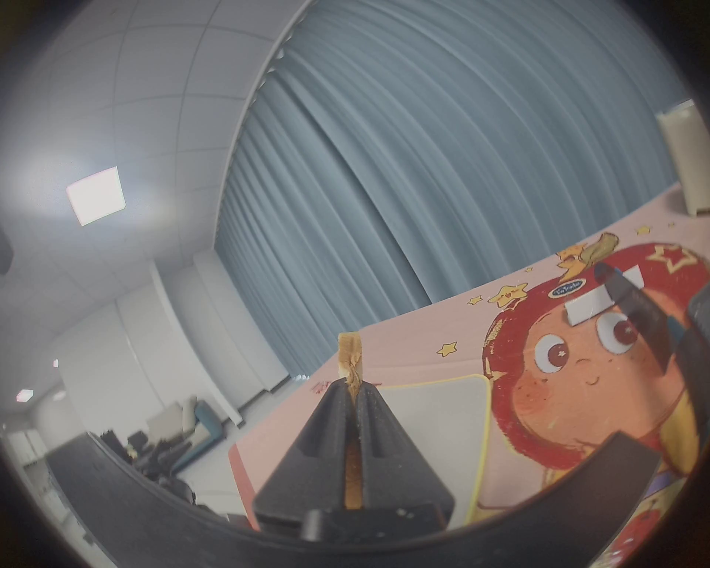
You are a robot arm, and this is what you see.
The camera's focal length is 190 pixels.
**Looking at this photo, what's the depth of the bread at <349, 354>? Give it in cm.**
9.9 cm

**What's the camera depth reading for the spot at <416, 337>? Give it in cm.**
40.0 cm

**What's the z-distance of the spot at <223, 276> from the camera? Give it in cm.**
309.2 cm

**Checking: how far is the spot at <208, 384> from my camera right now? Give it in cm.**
207.1 cm

